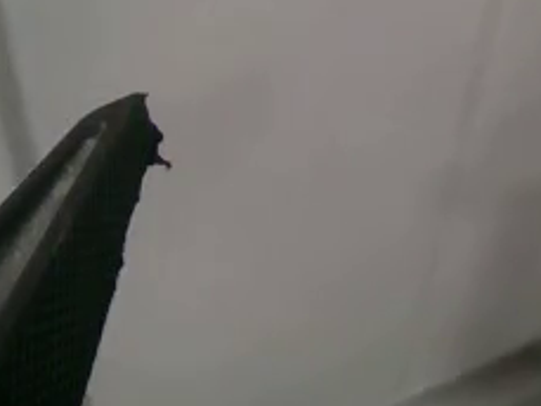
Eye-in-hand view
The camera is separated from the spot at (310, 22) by 293 millimeters.
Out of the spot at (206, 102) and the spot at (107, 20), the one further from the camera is the spot at (206, 102).
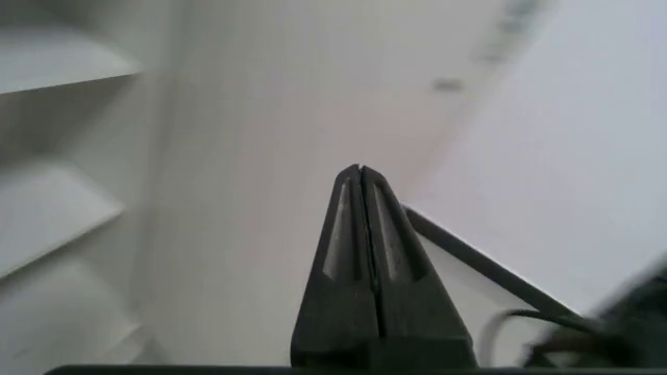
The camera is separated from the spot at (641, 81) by 380 millimeters.
